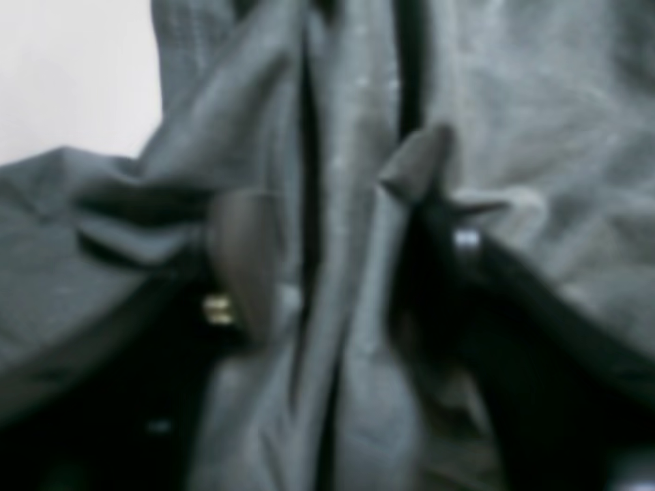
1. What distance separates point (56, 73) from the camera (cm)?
14.3 cm
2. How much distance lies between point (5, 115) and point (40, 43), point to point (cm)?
3.0 cm
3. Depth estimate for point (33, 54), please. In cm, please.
14.6 cm
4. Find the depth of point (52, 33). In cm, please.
14.5 cm
